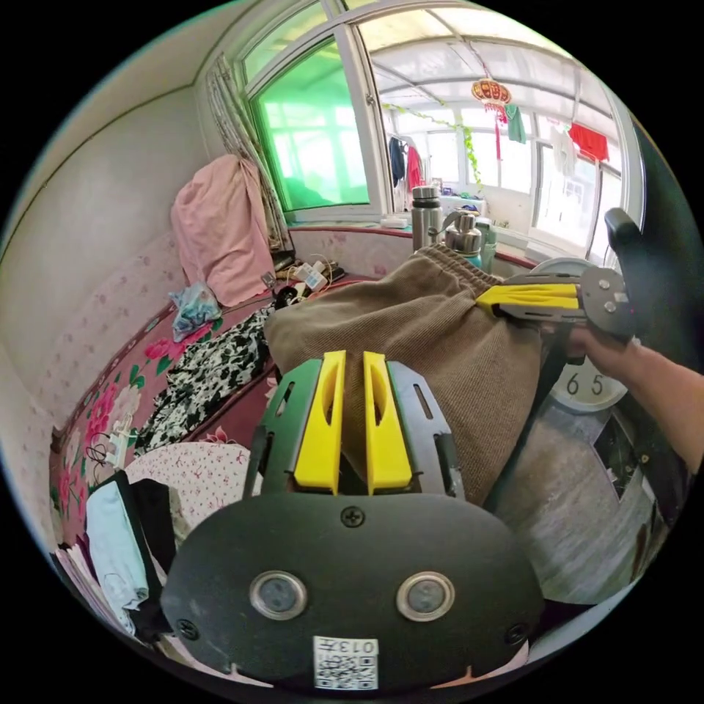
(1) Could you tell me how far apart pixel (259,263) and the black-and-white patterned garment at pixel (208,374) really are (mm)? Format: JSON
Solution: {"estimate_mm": 757}
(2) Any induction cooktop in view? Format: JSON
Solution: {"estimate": false}
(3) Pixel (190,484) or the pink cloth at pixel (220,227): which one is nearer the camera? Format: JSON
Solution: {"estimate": "pixel (190,484)"}
